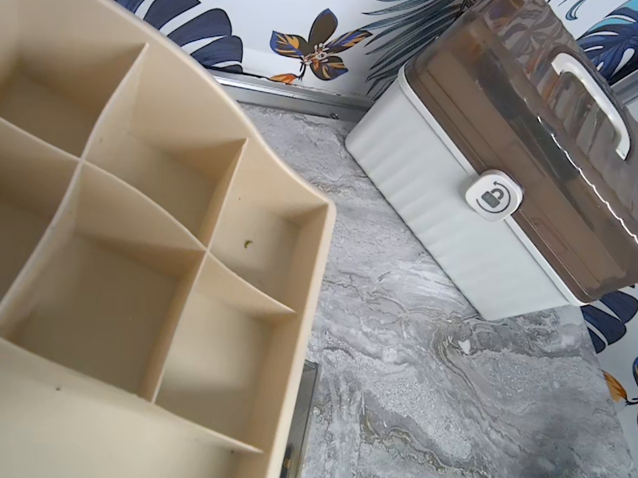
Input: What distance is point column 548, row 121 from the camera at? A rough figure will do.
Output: 0.47 m from the camera.
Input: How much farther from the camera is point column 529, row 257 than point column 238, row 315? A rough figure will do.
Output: About 0.34 m.
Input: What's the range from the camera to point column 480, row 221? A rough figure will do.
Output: About 0.54 m from the camera.
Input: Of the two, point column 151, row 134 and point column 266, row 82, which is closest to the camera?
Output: The nearer one is point column 151, row 134.
